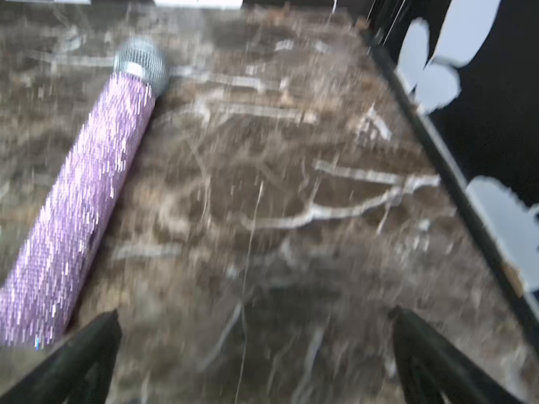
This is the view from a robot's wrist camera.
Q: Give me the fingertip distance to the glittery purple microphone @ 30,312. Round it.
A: That's about 12 cm.
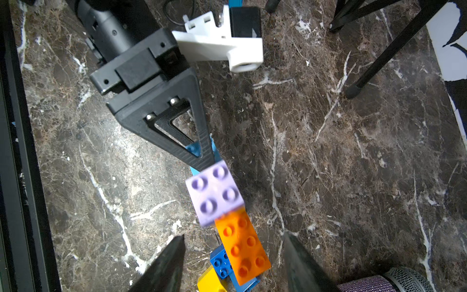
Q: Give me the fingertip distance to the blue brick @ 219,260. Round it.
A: That's about 17 cm.
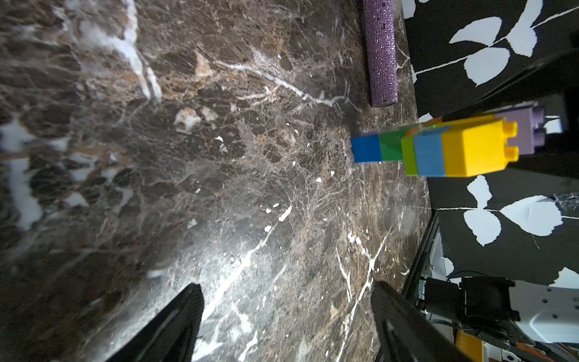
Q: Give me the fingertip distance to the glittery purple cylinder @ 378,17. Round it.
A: That's about 36 cm.
